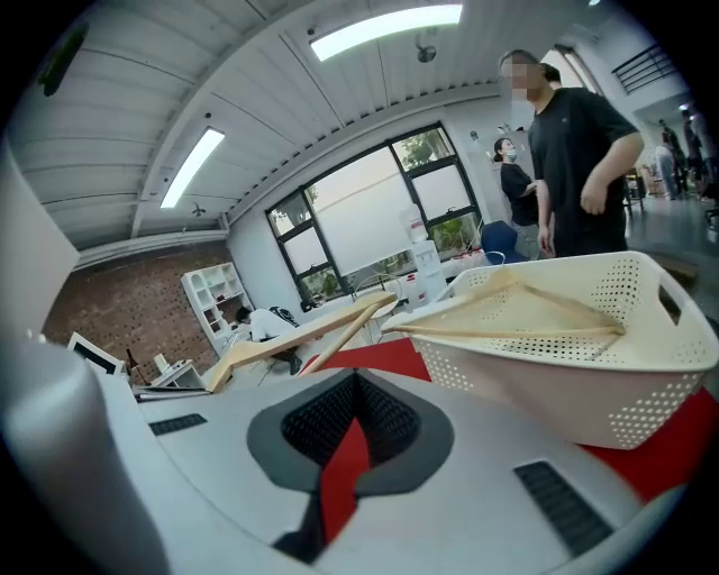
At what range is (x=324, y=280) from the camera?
325.8cm

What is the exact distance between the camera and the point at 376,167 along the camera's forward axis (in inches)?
97.39

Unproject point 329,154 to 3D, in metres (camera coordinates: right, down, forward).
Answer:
(-0.442, -2.095, 2.308)

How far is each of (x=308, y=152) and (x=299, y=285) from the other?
246.7 cm

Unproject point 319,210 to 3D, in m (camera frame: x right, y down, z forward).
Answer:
(-0.683, -1.352, 2.891)

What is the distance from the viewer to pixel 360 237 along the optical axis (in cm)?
286.4

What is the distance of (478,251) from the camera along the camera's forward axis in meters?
2.092

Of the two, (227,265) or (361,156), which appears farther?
(227,265)

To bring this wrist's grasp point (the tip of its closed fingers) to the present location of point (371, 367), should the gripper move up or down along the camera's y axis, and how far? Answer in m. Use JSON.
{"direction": "down", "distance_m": 0.152}

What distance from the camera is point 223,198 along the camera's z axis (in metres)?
2.339

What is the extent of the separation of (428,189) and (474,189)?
0.733 metres

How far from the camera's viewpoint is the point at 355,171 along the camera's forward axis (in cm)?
256.6

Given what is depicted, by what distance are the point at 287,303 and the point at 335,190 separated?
7.761 ft

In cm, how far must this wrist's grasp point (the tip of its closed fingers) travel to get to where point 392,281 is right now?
261.4

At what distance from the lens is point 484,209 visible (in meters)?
2.102

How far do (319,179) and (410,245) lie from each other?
1.986m

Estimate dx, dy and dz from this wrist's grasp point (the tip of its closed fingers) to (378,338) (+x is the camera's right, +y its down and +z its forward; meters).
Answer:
(0.267, 0.621, 1.967)

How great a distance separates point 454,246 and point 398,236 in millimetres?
961

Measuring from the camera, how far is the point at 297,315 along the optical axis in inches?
130.21

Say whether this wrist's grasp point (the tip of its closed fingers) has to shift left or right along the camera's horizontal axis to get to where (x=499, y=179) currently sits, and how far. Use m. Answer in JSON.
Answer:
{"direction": "right", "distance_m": 1.737}

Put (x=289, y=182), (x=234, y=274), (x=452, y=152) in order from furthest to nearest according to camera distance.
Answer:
(x=234, y=274) > (x=289, y=182) > (x=452, y=152)

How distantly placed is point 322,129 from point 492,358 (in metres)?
3.006

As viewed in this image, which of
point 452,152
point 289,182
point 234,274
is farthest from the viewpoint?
point 234,274

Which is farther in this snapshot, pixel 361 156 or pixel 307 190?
pixel 307 190

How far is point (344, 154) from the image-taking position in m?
2.347

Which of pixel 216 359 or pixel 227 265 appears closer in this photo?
pixel 216 359

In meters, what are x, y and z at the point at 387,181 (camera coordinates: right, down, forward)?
(0.484, -1.696, 2.500)
